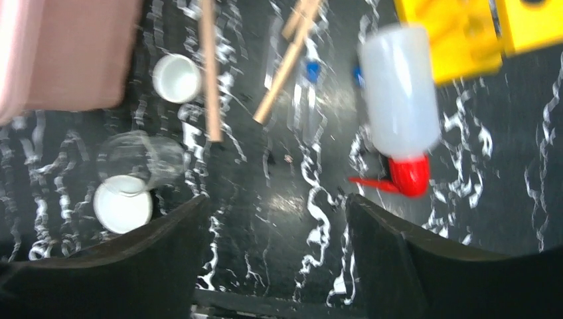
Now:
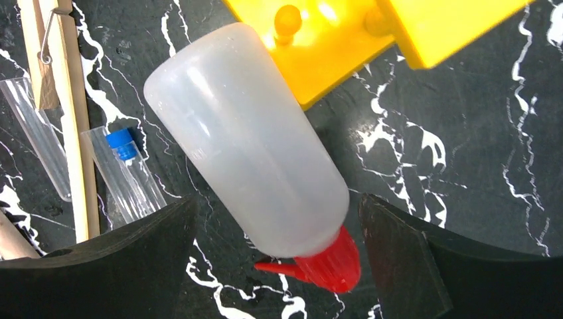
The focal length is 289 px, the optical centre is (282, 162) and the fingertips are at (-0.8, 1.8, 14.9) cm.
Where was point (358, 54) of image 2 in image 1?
[465, 67]
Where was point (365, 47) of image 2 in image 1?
[469, 65]
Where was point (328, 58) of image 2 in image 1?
[451, 63]
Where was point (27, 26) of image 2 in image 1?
out of view
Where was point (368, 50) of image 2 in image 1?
[471, 66]
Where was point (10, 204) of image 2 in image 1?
[226, 86]
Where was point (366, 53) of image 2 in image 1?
[470, 67]
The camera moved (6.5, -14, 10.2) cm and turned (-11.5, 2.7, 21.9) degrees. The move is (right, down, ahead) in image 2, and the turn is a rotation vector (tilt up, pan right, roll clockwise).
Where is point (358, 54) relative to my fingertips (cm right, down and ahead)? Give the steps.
Match in image 1: (465, 67)
Lens distortion: small
With the camera's turn undone = (465, 67) rotated by (11.5, -2.7, -21.9) degrees = (403, -65)
Parallax in y = -65 - 54 = -119 px
Pixels from centre = -65 - 162 = -227 px
Depth = (focal length * move down - pixels from centre * move ahead) / parallax = (289 * (-14) - (-227) * 10.2) / (-119) = (-4046 - (-2315.4)) / (-119) = -1730.6 / (-119) = 14.5 cm
Right of the camera = (x - centre x) * depth / focal length = (358 - 282) * 14.5 / 289 = 3.8 cm
Down from the camera = (y - centre y) * depth / focal length = (54 - 162) * 14.5 / 289 = -5.4 cm
From the fingertips = (right, down, depth) - fingertips = (3.8, -5.4, 14.5) - (-0.8, 1.8, 14.9) = (4.6, -7.2, -0.4) cm
Between the fingers? no
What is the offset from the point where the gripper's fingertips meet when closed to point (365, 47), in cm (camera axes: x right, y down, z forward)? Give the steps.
Match in image 1: (469, 65)
Lens distortion: small
With the camera's turn undone = (469, 65) rotated by (11.5, -2.7, -21.9) degrees = (406, -69)
Parallax in y = -69 - 47 = -116 px
Pixels from centre = -69 - 162 = -231 px
Depth = (focal length * move down - pixels from centre * move ahead) / parallax = (289 * (-14) - (-231) * 10.2) / (-116) = (-4046 - (-2356.2)) / (-116) = -1689.8 / (-116) = 14.6 cm
Right of the camera = (x - centre x) * depth / focal length = (365 - 282) * 14.6 / 289 = 4.2 cm
Down from the camera = (y - centre y) * depth / focal length = (47 - 162) * 14.6 / 289 = -5.8 cm
From the fingertips = (right, down, depth) - fingertips = (4.2, -5.8, 14.6) - (-0.8, 1.8, 14.9) = (5.0, -7.6, -0.3) cm
Between the fingers? no
